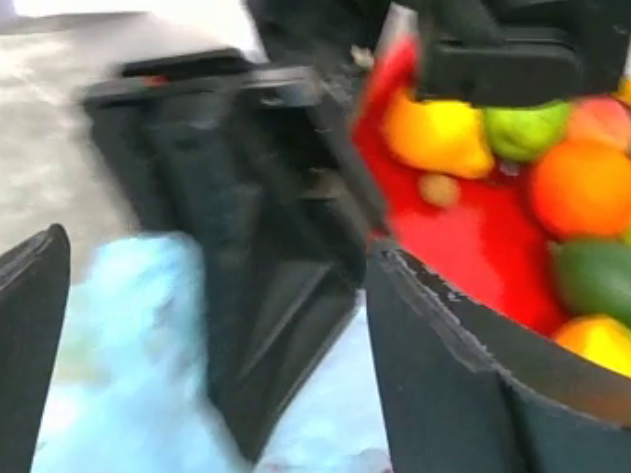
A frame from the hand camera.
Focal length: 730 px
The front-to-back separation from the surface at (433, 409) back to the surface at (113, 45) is 8.8 cm.
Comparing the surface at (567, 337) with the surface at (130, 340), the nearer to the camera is the surface at (130, 340).
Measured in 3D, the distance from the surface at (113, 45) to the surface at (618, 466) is 17.0 cm.
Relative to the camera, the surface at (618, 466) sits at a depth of 5.3 cm.
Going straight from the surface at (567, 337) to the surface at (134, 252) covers 35.7 cm.
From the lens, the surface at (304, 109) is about 20.2 cm away.
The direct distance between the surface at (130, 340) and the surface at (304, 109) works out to 8.2 cm.
